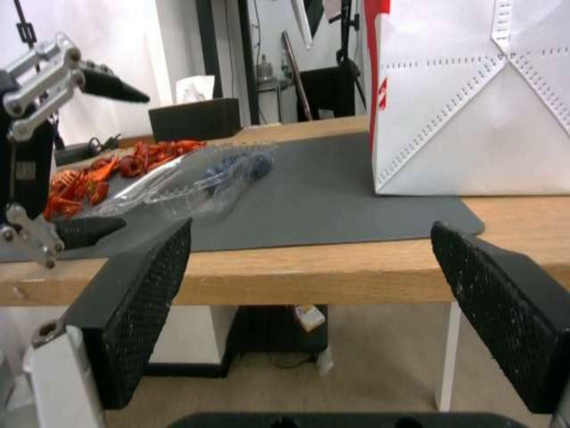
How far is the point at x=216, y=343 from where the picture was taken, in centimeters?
roughly 116.1cm
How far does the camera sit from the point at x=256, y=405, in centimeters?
roughly 107.3cm
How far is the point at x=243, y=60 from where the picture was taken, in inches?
roughly 54.8in
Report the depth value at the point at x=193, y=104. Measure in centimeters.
roughly 76.2cm
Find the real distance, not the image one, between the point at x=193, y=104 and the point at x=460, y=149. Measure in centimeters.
roughly 67.0cm
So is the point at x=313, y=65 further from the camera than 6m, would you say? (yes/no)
no
